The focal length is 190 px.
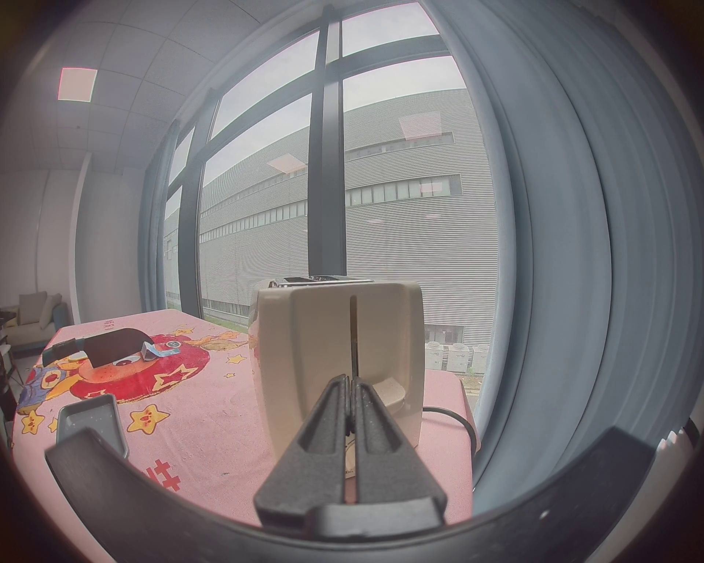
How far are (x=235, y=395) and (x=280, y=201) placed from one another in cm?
89.3

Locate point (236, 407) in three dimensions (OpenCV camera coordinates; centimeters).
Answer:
(-14.6, 16.0, 19.1)

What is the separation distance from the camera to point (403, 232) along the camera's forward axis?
1.975 ft

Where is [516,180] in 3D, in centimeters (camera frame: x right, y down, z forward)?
(33.8, -20.8, 28.6)

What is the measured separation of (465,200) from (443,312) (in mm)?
351

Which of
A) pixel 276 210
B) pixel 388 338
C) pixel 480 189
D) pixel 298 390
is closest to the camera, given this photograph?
pixel 298 390

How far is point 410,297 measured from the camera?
0.417ft

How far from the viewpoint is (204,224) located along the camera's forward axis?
50.97 inches

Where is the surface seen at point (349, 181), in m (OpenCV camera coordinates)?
(-0.011, -0.381, 0.677)

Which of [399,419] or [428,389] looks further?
[428,389]

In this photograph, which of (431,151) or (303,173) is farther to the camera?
(303,173)

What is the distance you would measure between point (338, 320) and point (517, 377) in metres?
0.474

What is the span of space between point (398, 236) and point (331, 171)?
1.186 feet

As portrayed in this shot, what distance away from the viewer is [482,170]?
1.482ft

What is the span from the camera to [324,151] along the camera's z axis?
63.1cm

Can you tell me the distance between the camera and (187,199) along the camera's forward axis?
125.3 centimetres

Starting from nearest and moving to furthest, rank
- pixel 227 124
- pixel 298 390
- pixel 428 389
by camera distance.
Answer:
pixel 298 390, pixel 428 389, pixel 227 124

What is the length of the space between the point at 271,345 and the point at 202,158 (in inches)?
85.35

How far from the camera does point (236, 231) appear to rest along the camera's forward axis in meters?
1.067

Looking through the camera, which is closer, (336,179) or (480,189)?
(480,189)

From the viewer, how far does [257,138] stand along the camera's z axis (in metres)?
0.960

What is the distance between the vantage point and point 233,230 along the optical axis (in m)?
1.078

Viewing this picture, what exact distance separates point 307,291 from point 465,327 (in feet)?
1.948
